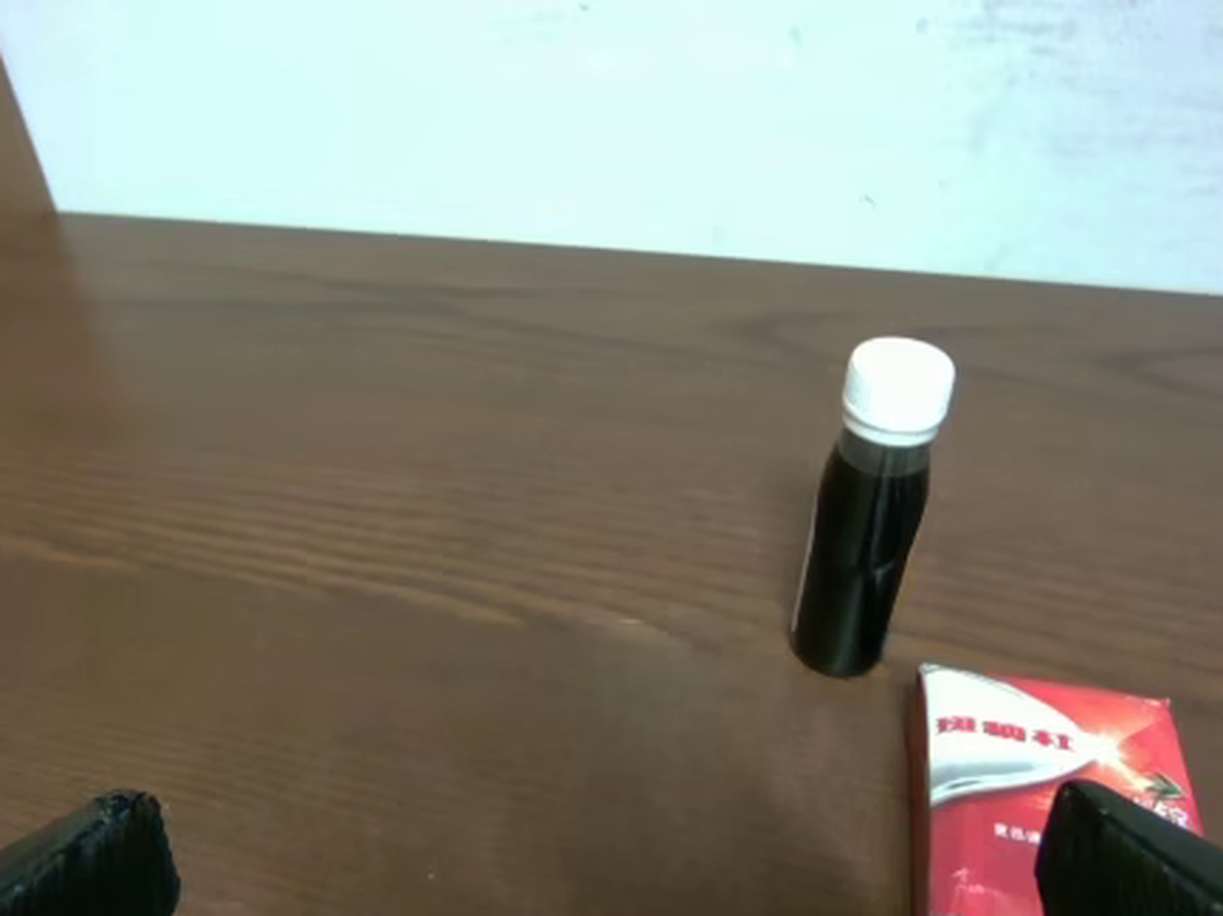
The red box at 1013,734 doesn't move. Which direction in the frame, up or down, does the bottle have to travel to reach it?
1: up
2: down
2
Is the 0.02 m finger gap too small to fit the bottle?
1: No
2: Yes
2
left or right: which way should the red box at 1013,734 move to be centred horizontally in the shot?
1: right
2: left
2
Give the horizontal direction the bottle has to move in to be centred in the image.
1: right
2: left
2
